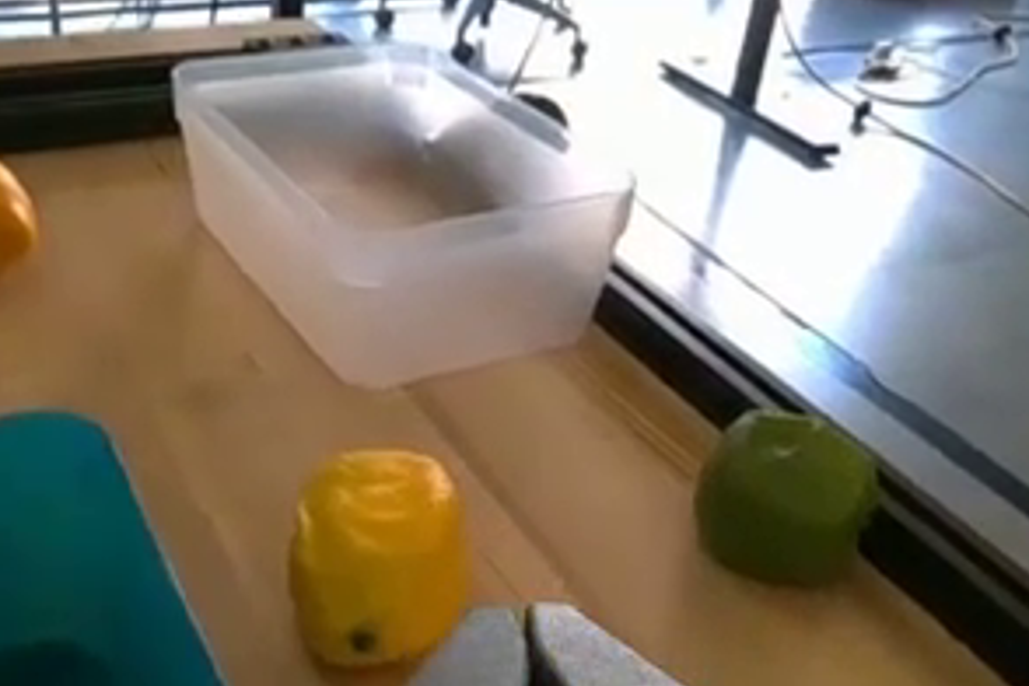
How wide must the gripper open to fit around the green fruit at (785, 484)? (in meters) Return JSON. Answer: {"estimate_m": 0.048}
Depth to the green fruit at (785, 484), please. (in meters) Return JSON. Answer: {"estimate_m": 0.328}
